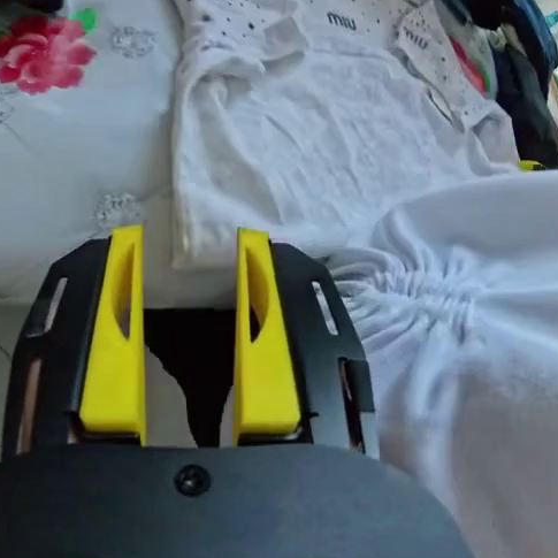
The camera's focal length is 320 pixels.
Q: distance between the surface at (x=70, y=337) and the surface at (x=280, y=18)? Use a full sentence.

The direct distance between the surface at (x=70, y=337) and the surface at (x=280, y=18) works out to 329 millimeters.

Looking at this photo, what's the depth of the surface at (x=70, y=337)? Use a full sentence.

The distance from the camera to the surface at (x=70, y=337) comes out to 69 millimeters.

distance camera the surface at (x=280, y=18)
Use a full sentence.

The range from the camera to the surface at (x=280, y=18) is 253 millimeters.

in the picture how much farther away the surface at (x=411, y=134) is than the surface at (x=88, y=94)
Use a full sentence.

Relative to the camera, the surface at (x=411, y=134) is deeper than the surface at (x=88, y=94) by 172 millimeters.

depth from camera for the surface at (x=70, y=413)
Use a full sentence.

The distance from the camera to the surface at (x=70, y=413) comes out to 57 millimeters.

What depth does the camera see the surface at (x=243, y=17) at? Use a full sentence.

The distance from the camera to the surface at (x=243, y=17) comes out to 232 millimeters.

